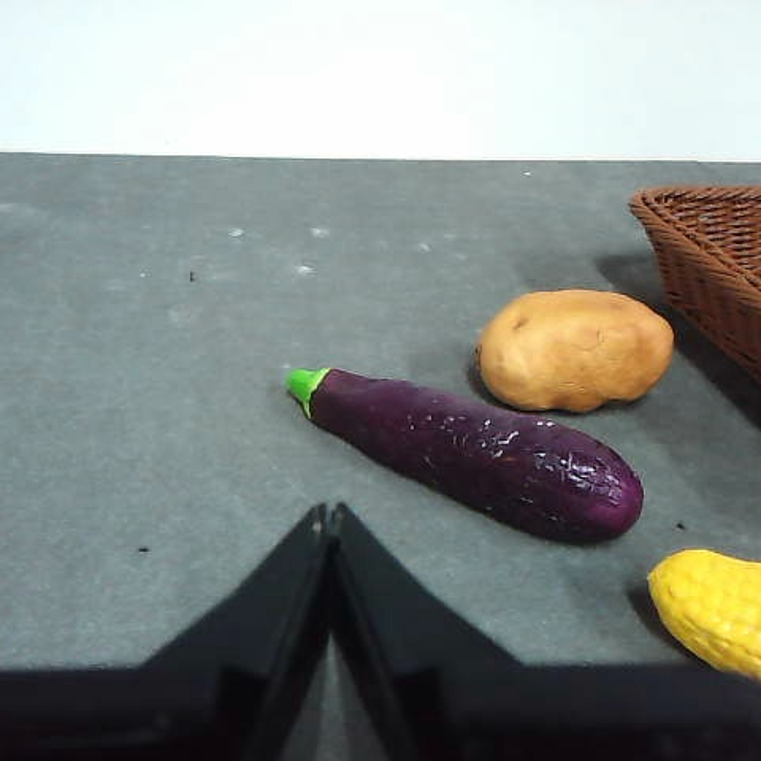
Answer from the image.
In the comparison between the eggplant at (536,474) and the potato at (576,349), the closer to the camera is the eggplant.
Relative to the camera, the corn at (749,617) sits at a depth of 22.3 cm.
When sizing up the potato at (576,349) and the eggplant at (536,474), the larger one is the eggplant.
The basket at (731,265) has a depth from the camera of 38.0 cm.
